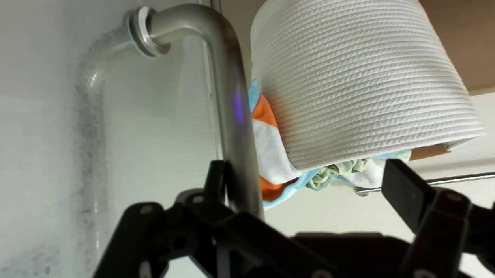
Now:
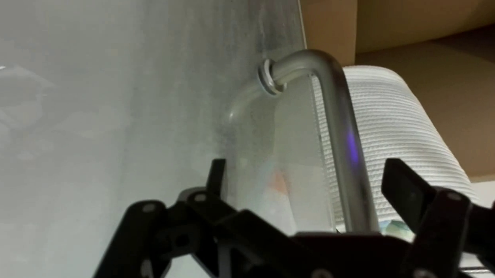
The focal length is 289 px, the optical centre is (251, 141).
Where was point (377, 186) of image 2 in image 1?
[391, 113]
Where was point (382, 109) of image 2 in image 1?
[394, 18]
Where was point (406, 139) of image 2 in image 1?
[420, 57]
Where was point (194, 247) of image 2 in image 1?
on the gripper
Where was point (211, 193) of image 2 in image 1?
on the gripper
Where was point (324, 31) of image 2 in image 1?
out of view
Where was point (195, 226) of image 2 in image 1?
on the gripper
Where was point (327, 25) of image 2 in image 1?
out of view
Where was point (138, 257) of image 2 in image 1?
on the gripper
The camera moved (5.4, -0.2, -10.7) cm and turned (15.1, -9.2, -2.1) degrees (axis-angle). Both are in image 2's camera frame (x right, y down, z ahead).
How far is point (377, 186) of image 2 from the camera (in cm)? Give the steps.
In image 1: (391, 113)
Lens distortion: small
With the camera's turn undone = (391, 113) rotated by (-15.1, 9.2, 2.1) degrees = (456, 198)
Disparity in x = 456 - 377 = 79 px
Pixels from centre = 456 - 251 = 205 px
Depth = (focal length * move right - pixels from centre * move ahead) / disparity = (289 * 5.4 - 205 * (-10.7)) / 79 = (1560.6 - (-2193.5)) / 79 = 3754.1 / 79 = 47.5 cm
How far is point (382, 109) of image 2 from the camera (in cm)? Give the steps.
In image 1: (394, 18)
Lens distortion: small
With the camera's turn undone = (394, 18) rotated by (-15.1, 9.2, 2.1) degrees = (447, 99)
Disparity in x = 447 - 382 = 65 px
Pixels from centre = 447 - 251 = 196 px
Depth = (focal length * move right - pixels from centre * move ahead) / disparity = (289 * 5.4 - 196 * (-10.7)) / 65 = (1560.6 - (-2097.2)) / 65 = 3657.8 / 65 = 56.3 cm
